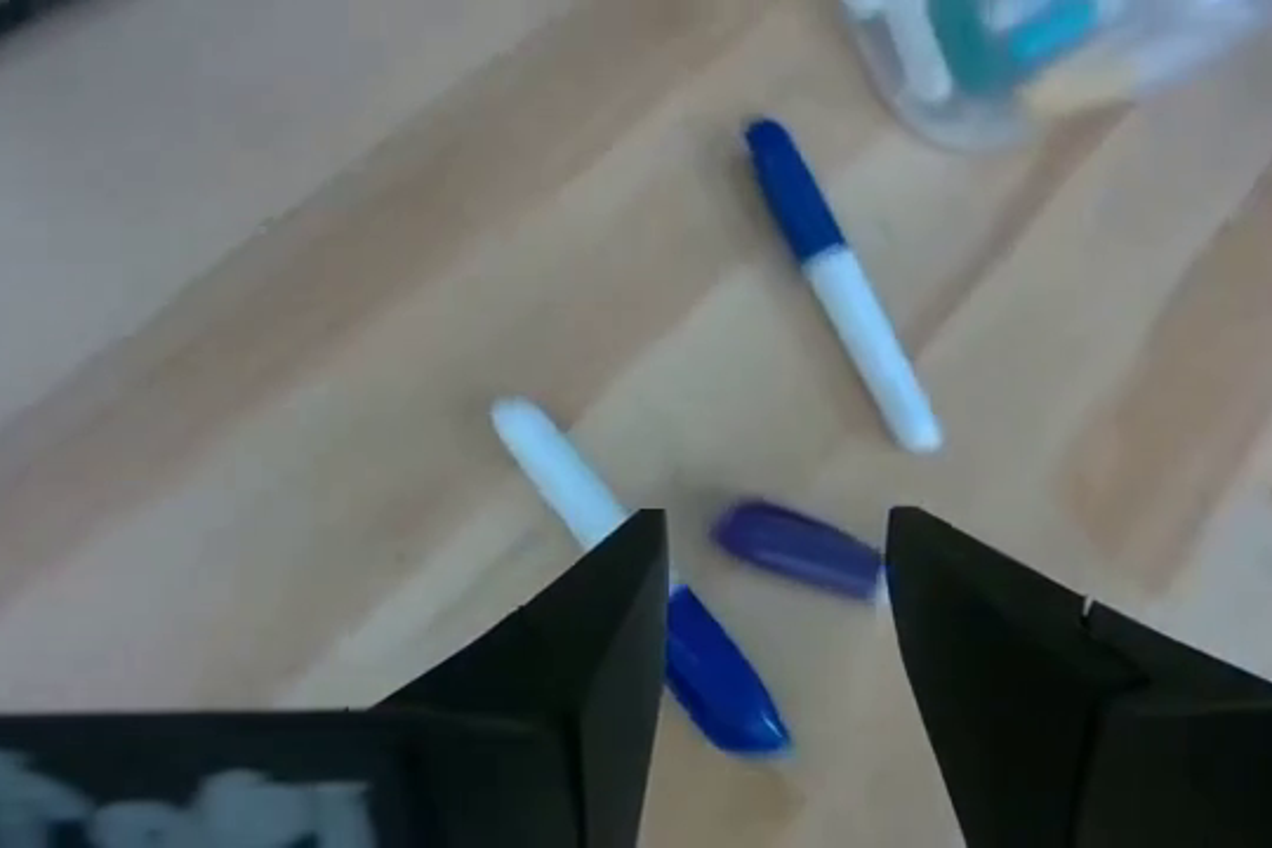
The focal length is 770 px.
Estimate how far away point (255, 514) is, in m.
0.145
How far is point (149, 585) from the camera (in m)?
0.138
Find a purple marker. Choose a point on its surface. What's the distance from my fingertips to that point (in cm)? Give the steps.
Where the fingertips would meet: at (796, 551), depth ≈ 10.9 cm
Purple marker: at (802, 547), depth ≈ 16.1 cm
Forward = object depth − fingertip depth = 16.1 − 10.9 = 5.2 cm
Right of the fingertips ≈ 0.6 cm
Down from the fingertips ≈ 0.8 cm
Distance = √(forward² + right² + down²) = √(5.2² + 0.6² + 0.8²) = 5.3 cm
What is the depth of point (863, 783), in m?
0.159
